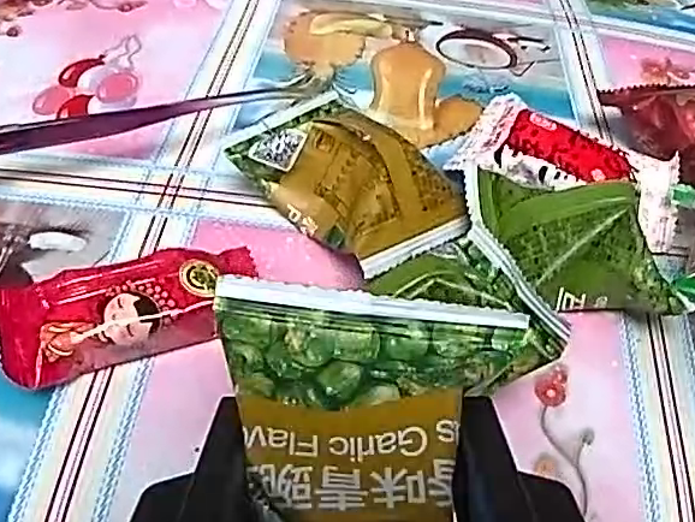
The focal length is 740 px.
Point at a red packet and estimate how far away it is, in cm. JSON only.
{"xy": [69, 325], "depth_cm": 16.6}
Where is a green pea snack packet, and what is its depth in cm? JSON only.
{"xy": [349, 384], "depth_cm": 11.4}
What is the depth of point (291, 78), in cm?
27.6
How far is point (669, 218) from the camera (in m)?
0.217
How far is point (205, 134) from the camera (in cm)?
24.6
